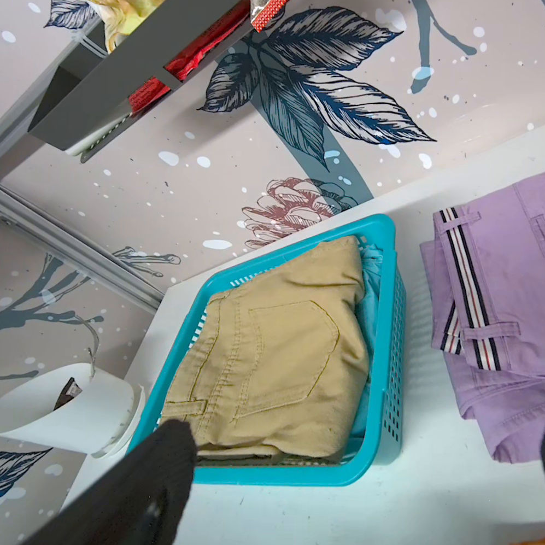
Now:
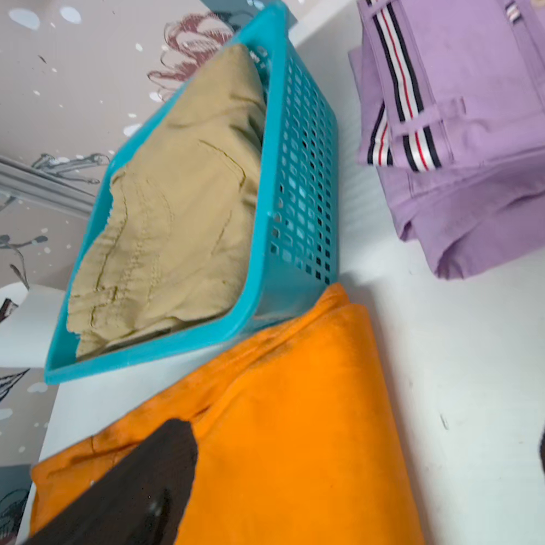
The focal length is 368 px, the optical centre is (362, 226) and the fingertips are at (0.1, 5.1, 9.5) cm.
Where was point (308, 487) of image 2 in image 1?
out of view
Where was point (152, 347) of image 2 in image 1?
[261, 473]
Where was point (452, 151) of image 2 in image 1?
[510, 362]
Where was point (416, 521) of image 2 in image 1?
out of view
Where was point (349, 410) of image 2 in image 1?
out of view
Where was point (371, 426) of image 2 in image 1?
out of view
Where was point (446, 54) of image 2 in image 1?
[504, 282]
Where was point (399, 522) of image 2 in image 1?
out of view
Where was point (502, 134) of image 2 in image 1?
out of view
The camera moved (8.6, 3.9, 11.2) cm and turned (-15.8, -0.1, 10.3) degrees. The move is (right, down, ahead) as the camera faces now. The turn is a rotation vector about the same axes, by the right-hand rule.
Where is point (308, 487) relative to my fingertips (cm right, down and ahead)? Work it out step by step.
Match in image 1: out of view, so can't triangulate
Depth by eye ≈ 22.6 cm
Right of the camera ≈ -3.3 cm
Down from the camera ≈ 15.0 cm
Offset = (right, down, depth) - fingertips = (-3.3, 15.0, 22.6) - (0.1, 5.1, 9.5) = (-3.4, 9.9, 13.1) cm
Would the fingertips close on that exact spot? no
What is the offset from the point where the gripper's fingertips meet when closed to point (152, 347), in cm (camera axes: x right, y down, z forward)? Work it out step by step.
Match in image 1: (261, 473)
Lens distortion: small
Without the rotation = (261, 473) rotated by (15.8, 0.1, -10.3) degrees = (306, 358)
Disparity in x = 306 - 152 = 154 px
Pixels from centre = 306 - 362 = -56 px
Depth = (focal length * move right - pixels from centre * move ahead) / disparity = (368 * 8.6 - (-56) * 11.2) / 154 = (3164.8 - (-627.2)) / 154 = 3792 / 154 = 24.6 cm
Right of the camera ≈ -14.1 cm
Down from the camera ≈ 7.5 cm
Offset = (right, down, depth) - fingertips = (-14.1, 7.5, 24.6) - (0.1, 5.1, 9.5) = (-14.2, 2.4, 15.1) cm
Would the fingertips close on that exact spot? no
